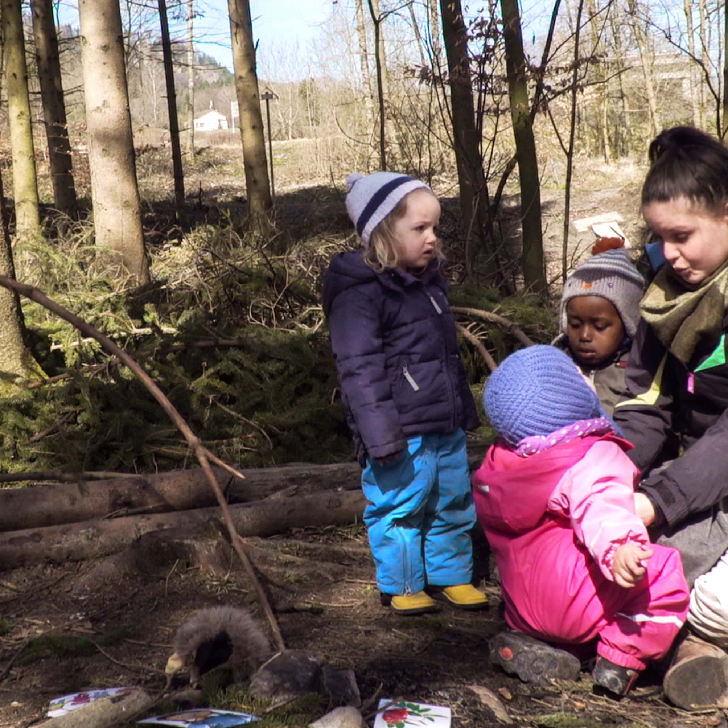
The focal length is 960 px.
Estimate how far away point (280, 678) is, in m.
2.762
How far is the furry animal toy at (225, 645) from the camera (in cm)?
294.9
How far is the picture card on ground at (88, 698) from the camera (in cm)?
273.8
